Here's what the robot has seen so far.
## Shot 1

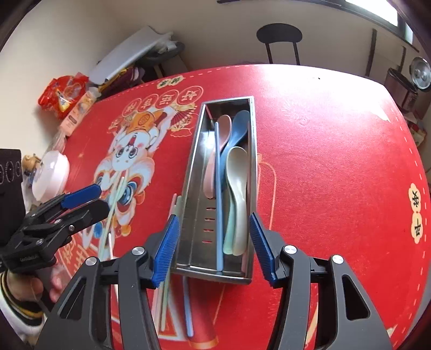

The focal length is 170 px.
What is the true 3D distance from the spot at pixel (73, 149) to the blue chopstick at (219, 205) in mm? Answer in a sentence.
The Euclidean distance from the spot at pixel (73, 149) to the blue chopstick at (219, 205) measures 671 mm.
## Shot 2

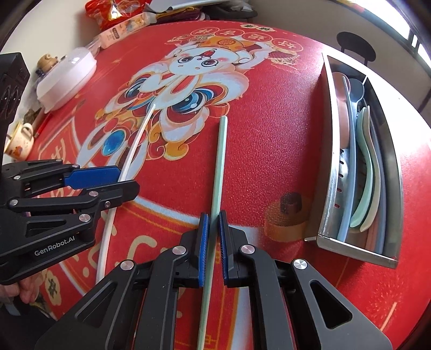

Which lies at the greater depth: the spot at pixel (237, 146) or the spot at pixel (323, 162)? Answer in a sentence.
In terms of distance to the camera, between the spot at pixel (237, 146) and the spot at pixel (323, 162) the larger belongs to the spot at pixel (237, 146).
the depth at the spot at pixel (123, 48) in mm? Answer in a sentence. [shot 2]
The spot at pixel (123, 48) sits 357 mm from the camera.
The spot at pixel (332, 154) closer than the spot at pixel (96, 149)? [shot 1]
Yes
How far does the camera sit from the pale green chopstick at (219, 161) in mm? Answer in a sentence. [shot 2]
The z-distance from the camera to the pale green chopstick at (219, 161) is 146 mm.
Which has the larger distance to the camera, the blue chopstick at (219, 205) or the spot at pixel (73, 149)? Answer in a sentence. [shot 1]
Of the blue chopstick at (219, 205) and the spot at pixel (73, 149), the one sitting further away is the spot at pixel (73, 149).
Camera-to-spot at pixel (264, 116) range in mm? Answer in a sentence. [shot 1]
From the lens, the spot at pixel (264, 116) is about 290 mm away.
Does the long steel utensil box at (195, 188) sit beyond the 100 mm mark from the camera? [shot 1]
Yes
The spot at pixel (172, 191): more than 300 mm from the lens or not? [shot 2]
No
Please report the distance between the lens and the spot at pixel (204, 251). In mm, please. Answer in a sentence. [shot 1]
Measured from the camera, the spot at pixel (204, 251) is 214 mm away.
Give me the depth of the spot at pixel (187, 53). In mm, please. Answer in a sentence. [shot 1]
The depth at the spot at pixel (187, 53) is 952 mm.
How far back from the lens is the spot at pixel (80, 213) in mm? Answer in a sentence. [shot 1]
The spot at pixel (80, 213) sits 104 mm from the camera.
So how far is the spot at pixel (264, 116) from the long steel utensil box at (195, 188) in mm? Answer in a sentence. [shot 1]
The spot at pixel (264, 116) and the long steel utensil box at (195, 188) are 187 mm apart.
